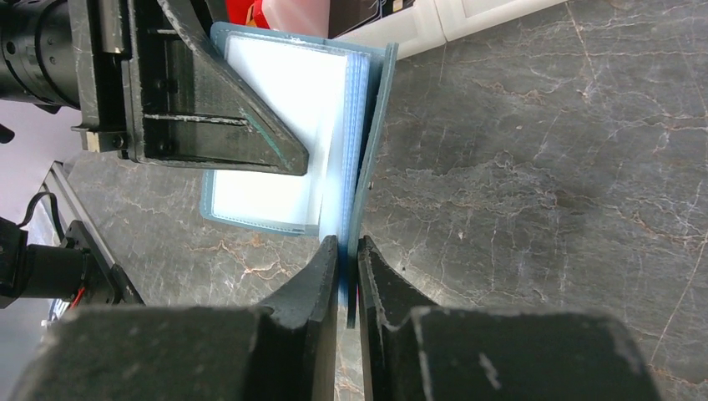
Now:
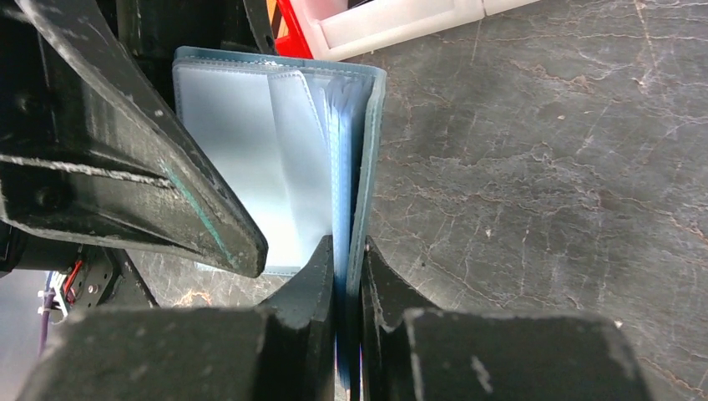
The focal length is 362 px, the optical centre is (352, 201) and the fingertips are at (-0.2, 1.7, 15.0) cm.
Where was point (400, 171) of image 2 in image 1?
[380, 184]
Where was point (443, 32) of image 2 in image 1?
[413, 57]
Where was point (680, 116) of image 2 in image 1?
[618, 121]
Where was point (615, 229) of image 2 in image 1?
[571, 224]
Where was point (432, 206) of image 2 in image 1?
[410, 214]
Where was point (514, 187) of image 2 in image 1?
[481, 192]
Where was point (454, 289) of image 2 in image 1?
[432, 289]
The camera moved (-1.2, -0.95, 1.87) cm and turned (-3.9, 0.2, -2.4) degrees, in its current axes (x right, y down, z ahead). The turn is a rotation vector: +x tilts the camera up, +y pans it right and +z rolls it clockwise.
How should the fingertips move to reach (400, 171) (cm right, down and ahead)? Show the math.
In image 1: (380, 184)
Lens distortion: small
Without the rotation = (380, 184) rotated by (3.9, -0.2, 2.4) degrees = (380, 160)
Parallax in x = 380 - 400 = -20 px
Pixels from centre = 380 - 352 = 28 px
Depth = (focal length * move right - pixels from centre * move ahead) / parallax = (362 * (-1.2) - 28 * 1.87) / (-20) = (-434.4 - 52.36) / (-20) = -486.76 / (-20) = 24.3 cm
Right of the camera = (x - centre x) * depth / focal length = (400 - 352) * 24.3 / 362 = 3.2 cm
Down from the camera = (y - centre y) * depth / focal length = (171 - 201) * 24.3 / 362 = -2.0 cm
Offset = (right, down, depth) - fingertips = (3.2, -2.0, 24.3) - (-0.2, 1.7, 15.0) = (3.4, -3.7, 9.3) cm
Would closing now pinch that exact spot? no
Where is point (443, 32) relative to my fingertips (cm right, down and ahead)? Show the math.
In image 1: (413, 57)
Lens distortion: small
Without the rotation = (413, 57) rotated by (3.9, -0.2, 2.4) degrees = (420, 31)
Parallax in x = 420 - 443 = -23 px
Pixels from centre = 420 - 352 = 68 px
Depth = (focal length * move right - pixels from centre * move ahead) / parallax = (362 * (-1.2) - 68 * 1.87) / (-23) = (-434.4 - 127.16) / (-23) = -561.56 / (-23) = 24.4 cm
Right of the camera = (x - centre x) * depth / focal length = (443 - 352) * 24.4 / 362 = 6.1 cm
Down from the camera = (y - centre y) * depth / focal length = (32 - 201) * 24.4 / 362 = -11.4 cm
Offset = (right, down, depth) - fingertips = (6.1, -11.4, 24.4) - (-0.2, 1.7, 15.0) = (6.3, -13.1, 9.4) cm
Would closing now pinch that exact spot? no
